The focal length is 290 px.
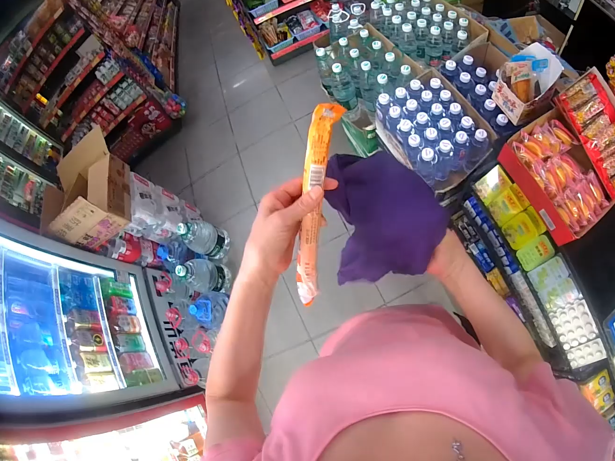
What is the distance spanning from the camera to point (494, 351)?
1.035 ft

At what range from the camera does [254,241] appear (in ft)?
0.989

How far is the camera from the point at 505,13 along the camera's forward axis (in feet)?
3.957

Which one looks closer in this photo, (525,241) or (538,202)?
(538,202)

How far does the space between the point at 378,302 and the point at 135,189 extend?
3.946 feet

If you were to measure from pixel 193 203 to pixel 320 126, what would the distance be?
5.254 feet

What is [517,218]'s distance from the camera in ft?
1.723

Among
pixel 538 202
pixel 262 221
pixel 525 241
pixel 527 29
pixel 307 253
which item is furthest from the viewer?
pixel 527 29

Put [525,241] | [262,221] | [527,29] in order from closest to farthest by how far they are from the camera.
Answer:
1. [262,221]
2. [525,241]
3. [527,29]

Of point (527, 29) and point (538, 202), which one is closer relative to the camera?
point (538, 202)

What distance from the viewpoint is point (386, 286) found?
1.288 metres

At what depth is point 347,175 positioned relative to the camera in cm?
36.1

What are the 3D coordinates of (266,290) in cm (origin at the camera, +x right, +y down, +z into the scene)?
(-4.8, 6.7, 32.2)

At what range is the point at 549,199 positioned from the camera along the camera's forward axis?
0.392 meters

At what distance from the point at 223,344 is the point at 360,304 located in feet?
3.432

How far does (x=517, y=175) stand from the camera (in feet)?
1.481

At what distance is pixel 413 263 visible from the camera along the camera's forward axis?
0.357m

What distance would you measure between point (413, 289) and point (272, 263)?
1.121m

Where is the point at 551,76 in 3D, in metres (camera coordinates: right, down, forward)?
(0.615, -0.412, 0.468)

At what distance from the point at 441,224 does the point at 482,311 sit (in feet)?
0.494

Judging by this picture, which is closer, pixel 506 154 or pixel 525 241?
pixel 506 154

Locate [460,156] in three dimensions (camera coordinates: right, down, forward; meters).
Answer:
(0.422, -0.209, 0.706)

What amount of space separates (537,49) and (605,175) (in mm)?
394
